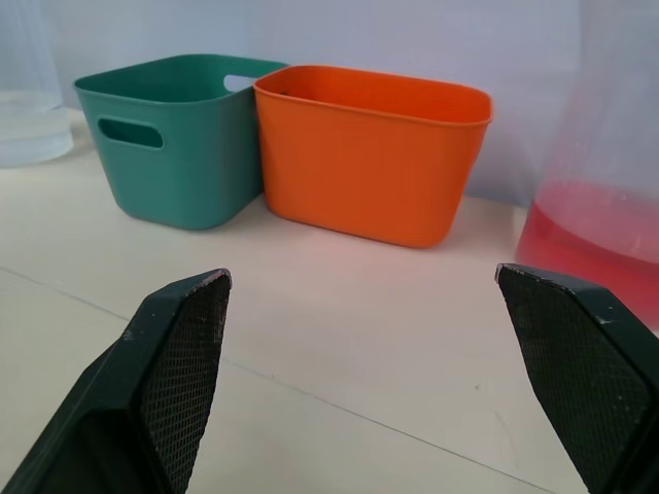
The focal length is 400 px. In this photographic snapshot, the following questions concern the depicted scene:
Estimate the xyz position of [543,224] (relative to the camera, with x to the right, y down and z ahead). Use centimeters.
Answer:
(19.2, -2.0, 35.9)

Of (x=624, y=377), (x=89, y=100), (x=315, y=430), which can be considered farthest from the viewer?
(x=89, y=100)

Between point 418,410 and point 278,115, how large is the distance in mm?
295

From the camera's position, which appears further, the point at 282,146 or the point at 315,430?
the point at 282,146

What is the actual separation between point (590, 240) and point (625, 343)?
0.321 m

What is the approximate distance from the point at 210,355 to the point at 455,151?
1.135ft

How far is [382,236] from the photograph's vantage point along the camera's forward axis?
43.7cm

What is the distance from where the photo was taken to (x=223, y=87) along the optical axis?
1.916ft

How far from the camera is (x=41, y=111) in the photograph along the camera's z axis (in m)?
0.566

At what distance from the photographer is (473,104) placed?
1.487ft

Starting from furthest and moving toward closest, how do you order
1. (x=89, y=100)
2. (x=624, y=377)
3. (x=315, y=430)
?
1. (x=89, y=100)
2. (x=315, y=430)
3. (x=624, y=377)

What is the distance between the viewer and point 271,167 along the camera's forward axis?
0.442 meters

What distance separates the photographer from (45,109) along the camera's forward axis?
1.887ft

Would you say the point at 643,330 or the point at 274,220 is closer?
the point at 643,330

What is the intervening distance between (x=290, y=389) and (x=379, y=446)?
7.0 cm

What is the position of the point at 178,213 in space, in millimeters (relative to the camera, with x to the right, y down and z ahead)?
(-162, -36, 432)

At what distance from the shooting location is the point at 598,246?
1.084 feet

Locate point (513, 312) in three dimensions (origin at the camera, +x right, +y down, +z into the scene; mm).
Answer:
(43, 15, 94)

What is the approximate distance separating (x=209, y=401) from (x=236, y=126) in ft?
1.244

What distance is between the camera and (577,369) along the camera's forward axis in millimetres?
70

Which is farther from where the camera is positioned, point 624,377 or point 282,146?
point 282,146

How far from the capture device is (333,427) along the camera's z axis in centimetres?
25.6

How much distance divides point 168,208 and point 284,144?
14.3 cm
